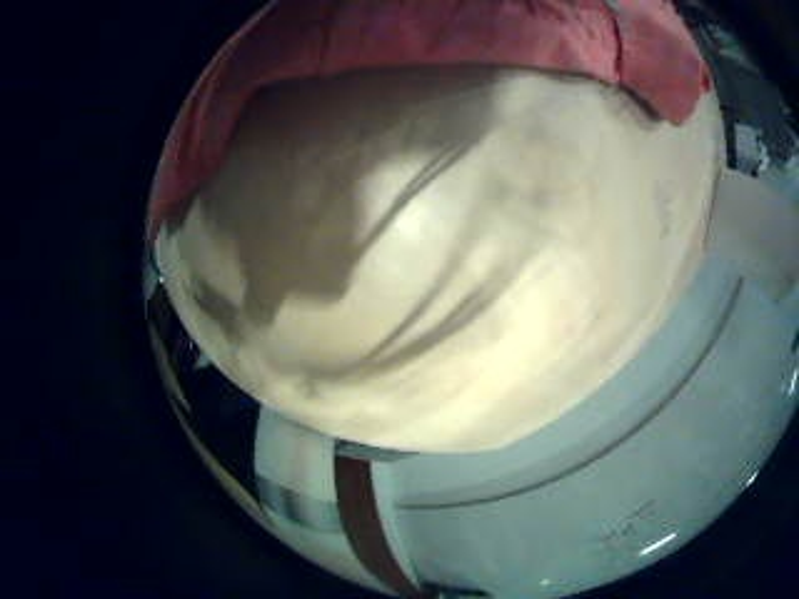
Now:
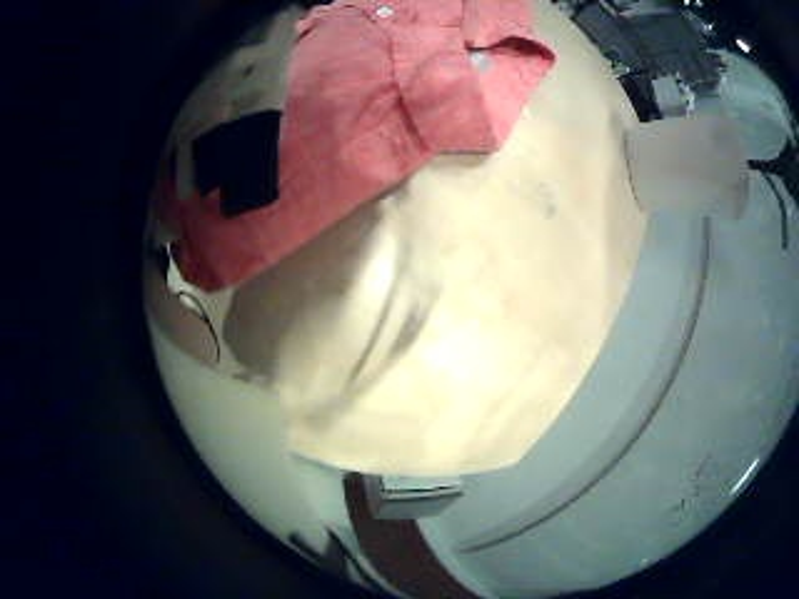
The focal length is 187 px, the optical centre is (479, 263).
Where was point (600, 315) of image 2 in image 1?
[640, 336]
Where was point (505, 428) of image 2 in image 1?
[520, 417]
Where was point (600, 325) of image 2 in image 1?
[634, 345]
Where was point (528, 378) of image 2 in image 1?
[567, 379]
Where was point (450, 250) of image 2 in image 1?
[592, 238]
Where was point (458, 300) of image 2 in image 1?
[569, 296]
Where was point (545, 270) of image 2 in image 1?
[638, 284]
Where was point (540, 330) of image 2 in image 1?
[603, 340]
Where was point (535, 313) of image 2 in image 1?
[610, 323]
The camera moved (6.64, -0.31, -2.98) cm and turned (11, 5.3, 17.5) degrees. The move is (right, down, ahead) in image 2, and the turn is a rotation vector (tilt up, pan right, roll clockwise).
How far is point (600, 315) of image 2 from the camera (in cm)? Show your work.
Same point in image 1: (640, 336)
Lens distortion: too large to triangulate
Estimated depth ≈ 24.7 cm
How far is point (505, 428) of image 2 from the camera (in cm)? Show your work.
Same point in image 1: (520, 417)
Lens distortion: too large to triangulate
Estimated depth ≈ 19.6 cm
